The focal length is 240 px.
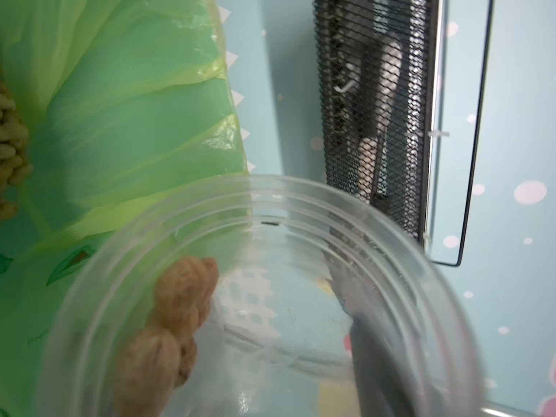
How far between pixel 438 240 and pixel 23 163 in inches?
21.79

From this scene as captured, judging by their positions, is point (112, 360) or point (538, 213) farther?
point (538, 213)

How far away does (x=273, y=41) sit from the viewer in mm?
383

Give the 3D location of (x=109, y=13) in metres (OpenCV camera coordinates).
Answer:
(-0.113, -0.121, 0.146)

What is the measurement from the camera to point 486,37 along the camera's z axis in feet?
1.029

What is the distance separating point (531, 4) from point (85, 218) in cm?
51.4

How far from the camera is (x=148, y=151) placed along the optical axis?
199mm

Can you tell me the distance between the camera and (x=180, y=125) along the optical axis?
19.7 cm

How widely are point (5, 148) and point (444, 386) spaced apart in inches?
12.41

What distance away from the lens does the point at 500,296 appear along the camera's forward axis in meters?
0.442

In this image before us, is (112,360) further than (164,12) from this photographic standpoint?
No

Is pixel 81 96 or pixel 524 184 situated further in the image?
pixel 524 184

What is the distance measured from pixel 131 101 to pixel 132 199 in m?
0.077

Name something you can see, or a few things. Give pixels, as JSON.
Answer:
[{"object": "clear jar", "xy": [269, 289]}]

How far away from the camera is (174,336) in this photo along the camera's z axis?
0.209ft

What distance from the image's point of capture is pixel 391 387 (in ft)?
0.239

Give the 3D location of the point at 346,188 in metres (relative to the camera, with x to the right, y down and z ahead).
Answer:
(0.071, -0.021, 0.270)

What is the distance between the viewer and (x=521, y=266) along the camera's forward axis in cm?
41.3
